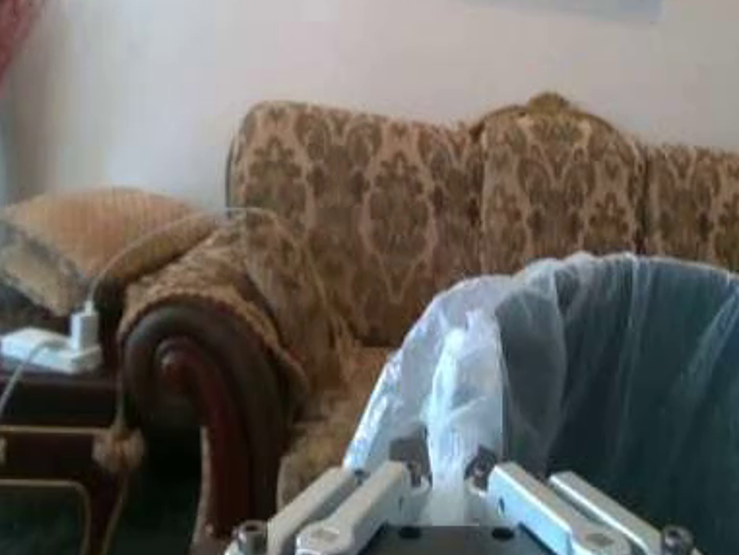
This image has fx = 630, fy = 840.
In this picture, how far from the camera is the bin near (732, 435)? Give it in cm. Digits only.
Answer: 27
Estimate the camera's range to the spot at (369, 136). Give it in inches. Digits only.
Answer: 75
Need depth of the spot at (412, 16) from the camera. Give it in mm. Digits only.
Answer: 2127
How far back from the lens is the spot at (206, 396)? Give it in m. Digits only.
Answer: 1.31
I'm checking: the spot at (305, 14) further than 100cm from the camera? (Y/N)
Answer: Y.
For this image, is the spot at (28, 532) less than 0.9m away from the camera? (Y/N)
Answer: N.
